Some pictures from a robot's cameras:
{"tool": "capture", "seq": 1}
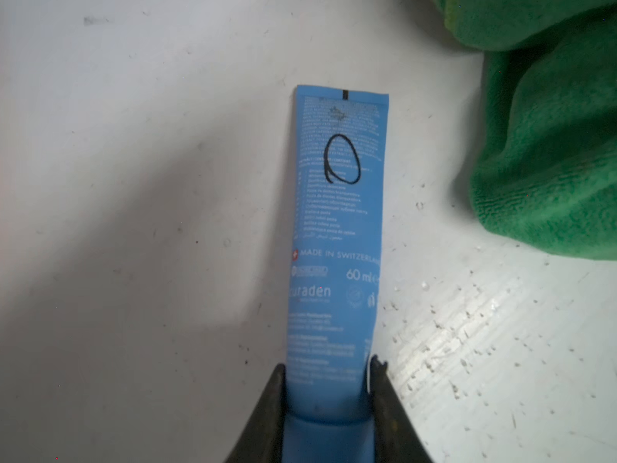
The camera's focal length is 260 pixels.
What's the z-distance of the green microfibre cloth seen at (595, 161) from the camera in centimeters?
6.8 cm
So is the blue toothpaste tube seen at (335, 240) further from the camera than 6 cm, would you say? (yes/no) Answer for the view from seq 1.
yes
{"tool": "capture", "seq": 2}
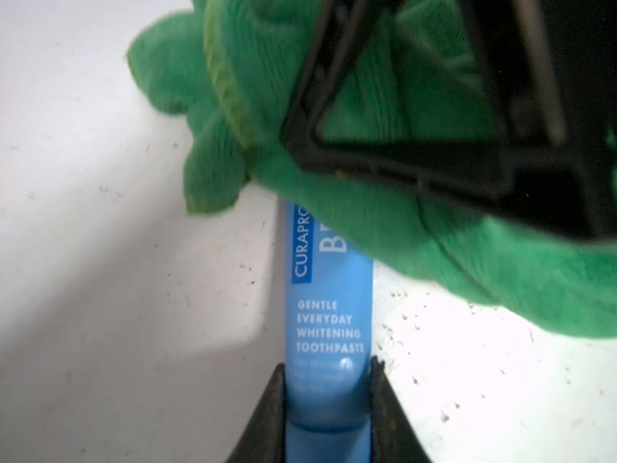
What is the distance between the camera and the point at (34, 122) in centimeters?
12.3 cm
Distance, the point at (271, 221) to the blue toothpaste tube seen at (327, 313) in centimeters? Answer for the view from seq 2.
4.4 cm
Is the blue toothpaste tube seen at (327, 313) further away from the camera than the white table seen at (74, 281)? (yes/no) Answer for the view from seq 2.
no
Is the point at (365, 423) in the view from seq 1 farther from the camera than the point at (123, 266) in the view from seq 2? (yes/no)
no
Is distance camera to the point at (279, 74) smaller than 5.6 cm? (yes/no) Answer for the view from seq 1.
no
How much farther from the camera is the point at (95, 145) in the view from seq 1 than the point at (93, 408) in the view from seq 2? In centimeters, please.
3.0 cm
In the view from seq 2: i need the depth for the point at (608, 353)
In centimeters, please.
9.7 cm
